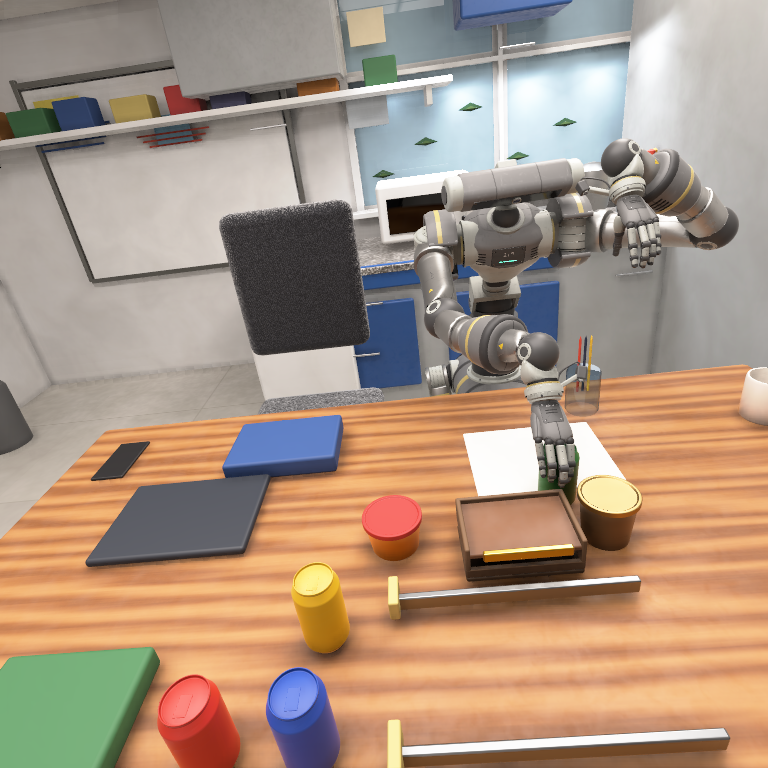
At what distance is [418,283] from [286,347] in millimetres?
961

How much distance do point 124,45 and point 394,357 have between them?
2361 millimetres

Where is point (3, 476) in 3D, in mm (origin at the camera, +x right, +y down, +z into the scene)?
(-2072, 504, 2638)

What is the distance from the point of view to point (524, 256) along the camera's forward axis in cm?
131.8

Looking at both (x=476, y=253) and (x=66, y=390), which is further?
(x=66, y=390)

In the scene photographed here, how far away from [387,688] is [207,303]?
3.238 m

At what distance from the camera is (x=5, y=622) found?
0.799 m

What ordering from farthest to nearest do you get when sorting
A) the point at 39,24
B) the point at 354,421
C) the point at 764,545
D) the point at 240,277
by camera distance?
1. the point at 39,24
2. the point at 240,277
3. the point at 354,421
4. the point at 764,545

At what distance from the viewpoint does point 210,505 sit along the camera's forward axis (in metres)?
0.977

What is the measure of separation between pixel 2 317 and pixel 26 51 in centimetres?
167.3

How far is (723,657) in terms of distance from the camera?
1.995 feet

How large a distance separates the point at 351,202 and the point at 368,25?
3.060 feet

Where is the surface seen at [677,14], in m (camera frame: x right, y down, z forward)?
(1.274, -1.604, 2.103)

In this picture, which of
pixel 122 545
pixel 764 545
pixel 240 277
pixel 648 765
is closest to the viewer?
pixel 648 765

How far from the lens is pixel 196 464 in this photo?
1151mm

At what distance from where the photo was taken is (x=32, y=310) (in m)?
3.485

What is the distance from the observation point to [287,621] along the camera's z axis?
734mm

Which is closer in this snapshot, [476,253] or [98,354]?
[476,253]

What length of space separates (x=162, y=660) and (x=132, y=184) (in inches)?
123.55

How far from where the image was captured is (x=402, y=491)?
3.182 ft

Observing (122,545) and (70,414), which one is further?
(70,414)

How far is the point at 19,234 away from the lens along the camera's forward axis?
3245mm

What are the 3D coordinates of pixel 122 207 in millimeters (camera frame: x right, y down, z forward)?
(-1680, -1134, 3112)
